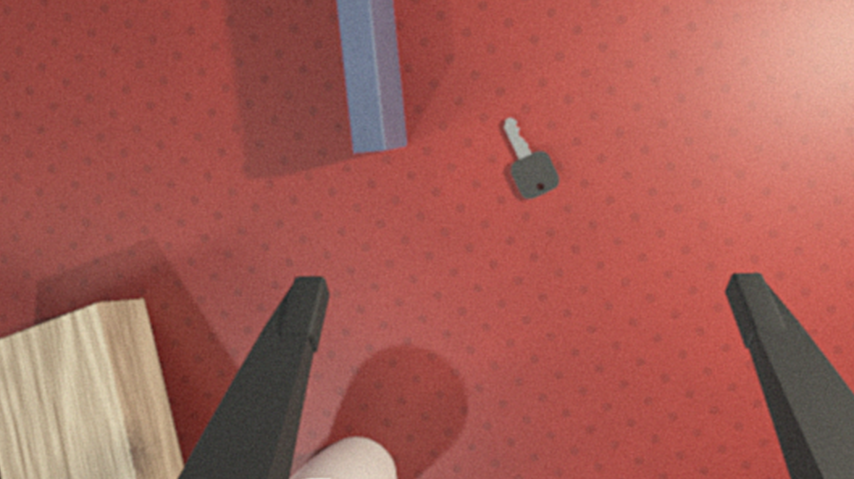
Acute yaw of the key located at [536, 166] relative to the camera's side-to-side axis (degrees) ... 63
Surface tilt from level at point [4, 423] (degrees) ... 14
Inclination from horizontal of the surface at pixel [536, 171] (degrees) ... 0
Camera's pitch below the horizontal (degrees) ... 75
